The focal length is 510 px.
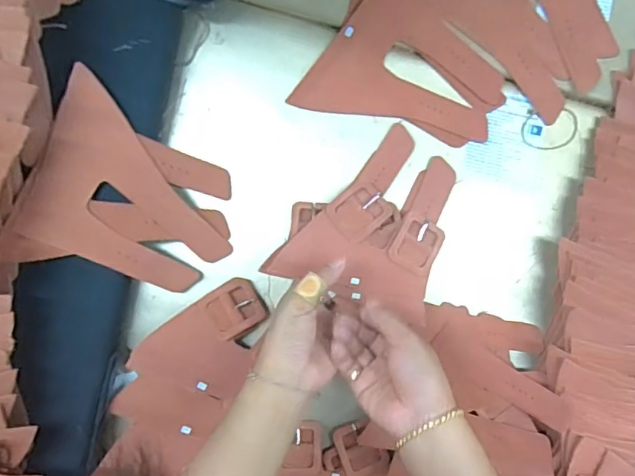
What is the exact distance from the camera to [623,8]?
18.76 inches

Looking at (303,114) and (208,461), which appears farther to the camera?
(303,114)

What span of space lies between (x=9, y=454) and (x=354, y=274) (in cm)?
33.1

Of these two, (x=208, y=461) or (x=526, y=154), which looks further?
(x=526, y=154)

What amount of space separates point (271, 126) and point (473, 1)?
0.731 feet

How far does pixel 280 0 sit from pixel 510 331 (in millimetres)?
385

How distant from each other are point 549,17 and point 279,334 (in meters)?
0.386

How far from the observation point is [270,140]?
511 millimetres

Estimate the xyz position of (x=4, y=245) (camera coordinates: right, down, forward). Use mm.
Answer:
(-255, 10, 467)

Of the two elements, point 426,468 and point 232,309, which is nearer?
point 426,468

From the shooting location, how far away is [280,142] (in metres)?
0.511

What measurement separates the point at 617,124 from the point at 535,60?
0.328ft

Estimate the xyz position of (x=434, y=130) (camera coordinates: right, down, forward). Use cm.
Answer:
(11.6, -10.3, 49.8)

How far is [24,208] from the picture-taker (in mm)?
471

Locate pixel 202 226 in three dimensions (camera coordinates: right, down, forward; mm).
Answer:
(-105, -8, 506)

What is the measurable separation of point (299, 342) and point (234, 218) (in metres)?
0.157

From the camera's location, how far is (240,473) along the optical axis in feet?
1.181

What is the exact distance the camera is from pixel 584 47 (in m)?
0.475

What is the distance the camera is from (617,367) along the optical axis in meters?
0.441

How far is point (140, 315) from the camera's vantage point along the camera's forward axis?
518mm

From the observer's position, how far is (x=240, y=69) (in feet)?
1.667
